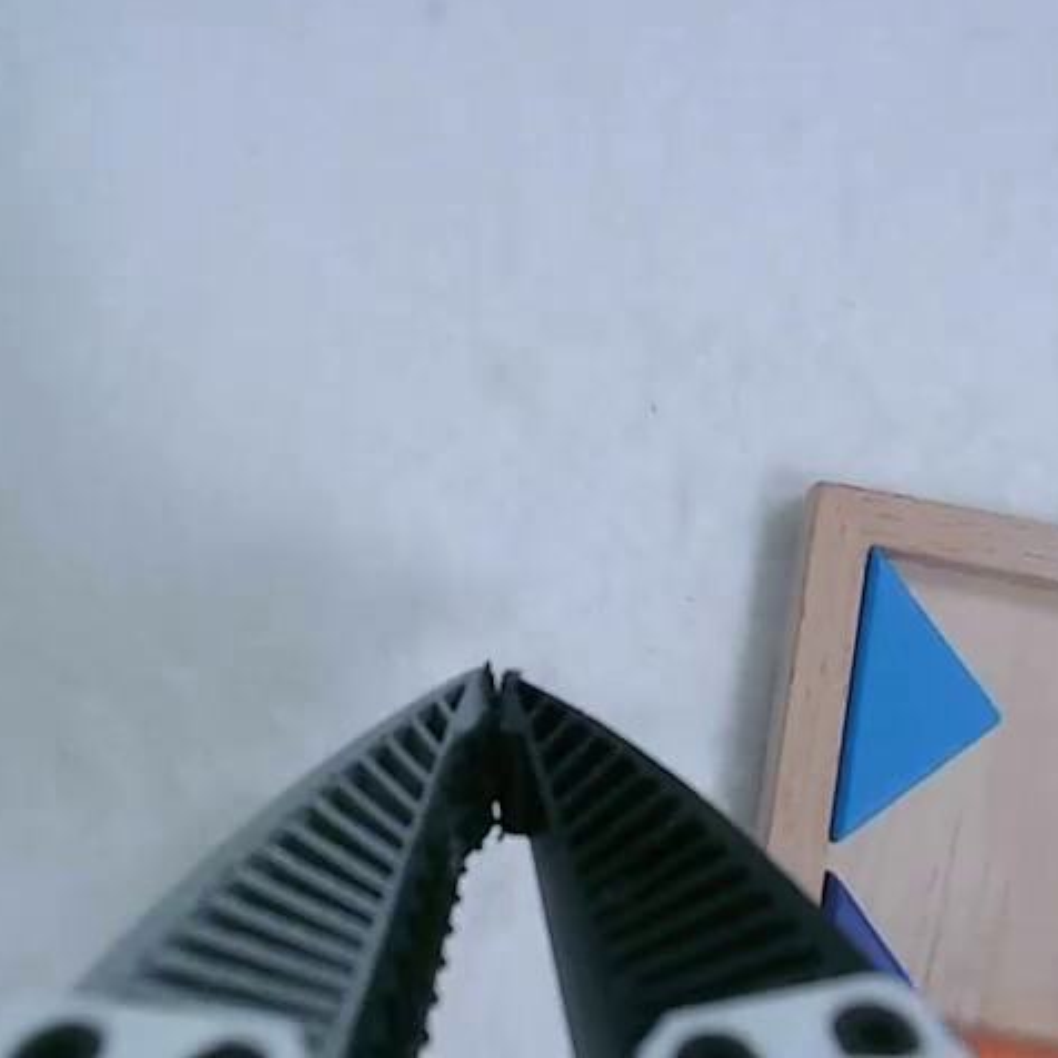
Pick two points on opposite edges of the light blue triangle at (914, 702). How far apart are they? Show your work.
Physical span ≈ 2.3 cm
Edge pixels: (850, 694), (1000, 714)
Span in pixels = √((1000 − 850)² + (714 − 694)²) = 151 px
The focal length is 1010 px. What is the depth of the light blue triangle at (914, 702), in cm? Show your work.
Depth = focal length × physical span ÷ span in pixels = 1010 × 2.3 ÷ 151 = 15.4 cm
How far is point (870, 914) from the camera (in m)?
0.152
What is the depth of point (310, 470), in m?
0.162
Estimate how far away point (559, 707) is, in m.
0.119
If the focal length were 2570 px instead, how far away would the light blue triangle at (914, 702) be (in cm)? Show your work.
Depth = focal length × physical span ÷ span in pixels = 2570 × 2.3 ÷ 151 = 39.1 cm
